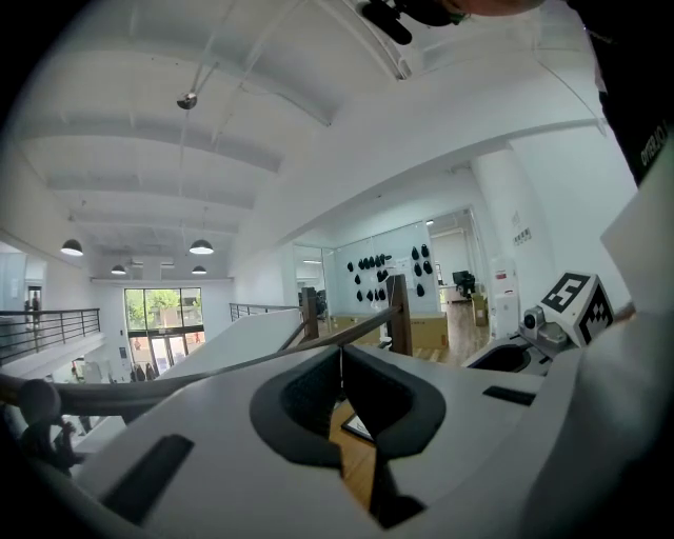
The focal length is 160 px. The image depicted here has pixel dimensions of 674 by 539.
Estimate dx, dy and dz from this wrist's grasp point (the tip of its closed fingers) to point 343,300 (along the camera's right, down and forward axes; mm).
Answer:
(162, 806, 4069)

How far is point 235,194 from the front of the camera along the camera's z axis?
10.855 ft

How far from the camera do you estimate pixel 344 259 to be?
4186 millimetres

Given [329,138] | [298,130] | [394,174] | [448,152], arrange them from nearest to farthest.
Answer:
[448,152] < [394,174] < [329,138] < [298,130]

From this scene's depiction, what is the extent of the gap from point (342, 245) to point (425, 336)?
2912 millimetres

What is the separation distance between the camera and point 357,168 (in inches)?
60.52

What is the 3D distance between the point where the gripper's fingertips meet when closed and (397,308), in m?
1.269

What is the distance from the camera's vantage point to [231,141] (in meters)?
1.958

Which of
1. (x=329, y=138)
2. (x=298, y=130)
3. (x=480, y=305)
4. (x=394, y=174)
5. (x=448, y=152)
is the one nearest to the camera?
(x=448, y=152)

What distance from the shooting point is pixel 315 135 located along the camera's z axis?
81.37 inches

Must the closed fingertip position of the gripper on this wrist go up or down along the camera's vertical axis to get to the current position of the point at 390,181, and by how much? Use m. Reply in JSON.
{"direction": "up", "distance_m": 0.873}

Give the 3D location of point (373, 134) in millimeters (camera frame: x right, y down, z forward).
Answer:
(386, -1449, 1388)

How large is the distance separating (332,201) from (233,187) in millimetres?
2915

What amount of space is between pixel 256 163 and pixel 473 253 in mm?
7114

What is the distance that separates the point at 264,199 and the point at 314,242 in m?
1.548

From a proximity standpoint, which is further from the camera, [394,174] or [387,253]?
[387,253]

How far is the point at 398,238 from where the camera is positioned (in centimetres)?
323.9

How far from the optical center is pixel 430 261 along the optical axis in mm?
2780

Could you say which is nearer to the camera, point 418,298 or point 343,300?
point 418,298

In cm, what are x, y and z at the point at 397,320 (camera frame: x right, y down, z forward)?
(51.6, 44.9, 128.1)

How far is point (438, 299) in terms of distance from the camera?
267.4 centimetres

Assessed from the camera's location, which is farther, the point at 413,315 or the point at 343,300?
the point at 343,300

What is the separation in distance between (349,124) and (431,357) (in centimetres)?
342.7

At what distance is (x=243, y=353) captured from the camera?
1552 mm

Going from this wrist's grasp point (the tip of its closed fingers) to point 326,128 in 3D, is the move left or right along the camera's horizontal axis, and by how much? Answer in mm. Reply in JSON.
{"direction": "left", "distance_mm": 162}

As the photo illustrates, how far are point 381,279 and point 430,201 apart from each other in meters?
1.928

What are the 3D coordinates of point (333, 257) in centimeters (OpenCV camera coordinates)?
(-11.5, -30.8, 438.5)
